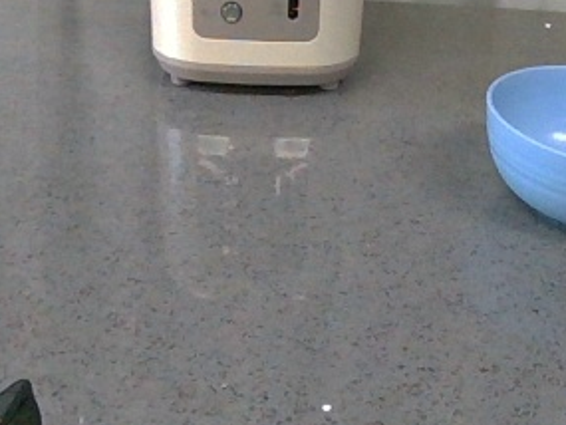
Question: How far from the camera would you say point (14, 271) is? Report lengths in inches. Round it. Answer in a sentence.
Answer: The z-distance from the camera to point (14, 271) is 15 in.

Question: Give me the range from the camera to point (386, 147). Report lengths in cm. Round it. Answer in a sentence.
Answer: Measured from the camera, point (386, 147) is 51 cm away.

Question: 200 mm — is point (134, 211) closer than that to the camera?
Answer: no

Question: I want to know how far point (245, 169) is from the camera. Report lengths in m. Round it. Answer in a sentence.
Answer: The z-distance from the camera to point (245, 169) is 0.48 m.

